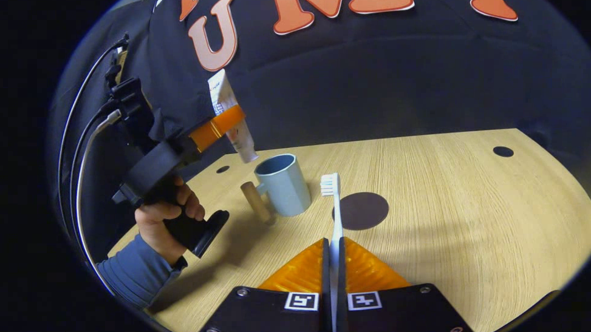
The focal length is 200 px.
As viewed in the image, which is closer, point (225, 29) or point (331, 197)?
point (331, 197)

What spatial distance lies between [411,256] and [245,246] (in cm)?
25.0

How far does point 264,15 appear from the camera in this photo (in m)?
0.366

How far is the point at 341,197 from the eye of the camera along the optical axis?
13.53 inches

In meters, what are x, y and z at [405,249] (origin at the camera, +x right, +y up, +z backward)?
(0.131, -0.122, -0.196)

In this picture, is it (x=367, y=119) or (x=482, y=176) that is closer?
(x=482, y=176)

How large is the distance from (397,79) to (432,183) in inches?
10.95

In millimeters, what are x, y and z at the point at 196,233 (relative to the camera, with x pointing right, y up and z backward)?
(-122, -91, -199)

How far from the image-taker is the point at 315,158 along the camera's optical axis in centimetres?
51.5

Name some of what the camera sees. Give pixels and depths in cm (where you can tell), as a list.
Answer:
- wooden handle (256, 201): 30.3 cm
- light blue cup (283, 184): 30.5 cm
- wooden desk (456, 206): 21.3 cm
- white toothbrush (338, 225)
- toothpaste (241, 140)
- dark round coaster (362, 210): 28.9 cm

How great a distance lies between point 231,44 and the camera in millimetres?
470

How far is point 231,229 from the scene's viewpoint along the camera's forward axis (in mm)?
345

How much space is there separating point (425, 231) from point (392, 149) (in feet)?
0.919

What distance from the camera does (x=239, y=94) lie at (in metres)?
0.586

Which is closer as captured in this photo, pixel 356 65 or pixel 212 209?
pixel 356 65

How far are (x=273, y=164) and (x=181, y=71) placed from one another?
690mm

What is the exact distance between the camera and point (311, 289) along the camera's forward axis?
0.081m

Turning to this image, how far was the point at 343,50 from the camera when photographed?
367mm
